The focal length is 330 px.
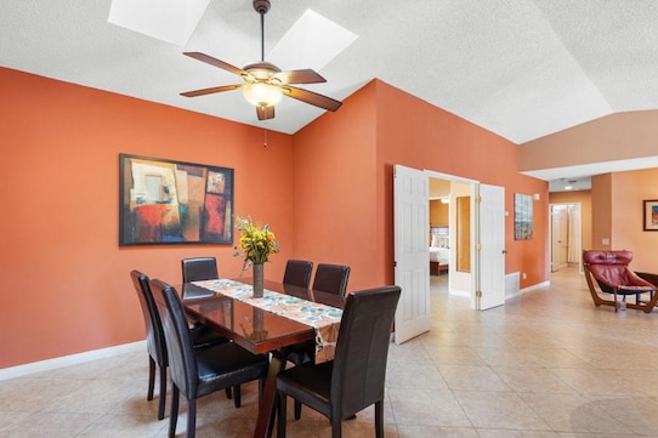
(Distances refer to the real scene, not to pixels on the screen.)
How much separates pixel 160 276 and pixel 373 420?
277cm

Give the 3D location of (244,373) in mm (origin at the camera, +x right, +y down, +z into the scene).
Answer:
(-506, 927, 1922)

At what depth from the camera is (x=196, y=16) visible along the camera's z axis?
102 inches

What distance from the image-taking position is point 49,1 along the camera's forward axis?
7.60ft

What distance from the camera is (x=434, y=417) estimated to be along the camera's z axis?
2.19 metres

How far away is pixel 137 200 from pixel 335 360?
2.98 meters

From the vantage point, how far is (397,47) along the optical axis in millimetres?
3145

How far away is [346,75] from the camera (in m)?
3.49

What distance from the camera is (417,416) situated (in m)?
2.20

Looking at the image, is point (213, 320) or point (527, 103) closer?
point (213, 320)

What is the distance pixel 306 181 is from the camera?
15.2 ft

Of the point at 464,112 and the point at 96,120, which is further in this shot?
the point at 464,112

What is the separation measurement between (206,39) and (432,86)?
2519 mm

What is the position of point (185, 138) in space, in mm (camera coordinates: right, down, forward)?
(-1690, -935, 3866)

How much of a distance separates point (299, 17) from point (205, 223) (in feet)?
8.09

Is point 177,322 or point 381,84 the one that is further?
point 381,84

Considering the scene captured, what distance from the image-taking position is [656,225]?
6012 mm

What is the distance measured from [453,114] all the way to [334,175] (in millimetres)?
2020

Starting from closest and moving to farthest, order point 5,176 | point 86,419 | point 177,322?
point 177,322
point 86,419
point 5,176

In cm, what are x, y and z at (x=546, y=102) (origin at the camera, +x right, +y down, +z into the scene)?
(310, -165, 466)

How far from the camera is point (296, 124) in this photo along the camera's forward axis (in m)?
4.57

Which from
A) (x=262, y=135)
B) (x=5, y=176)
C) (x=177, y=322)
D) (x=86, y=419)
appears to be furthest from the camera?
(x=262, y=135)

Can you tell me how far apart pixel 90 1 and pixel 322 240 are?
3123mm
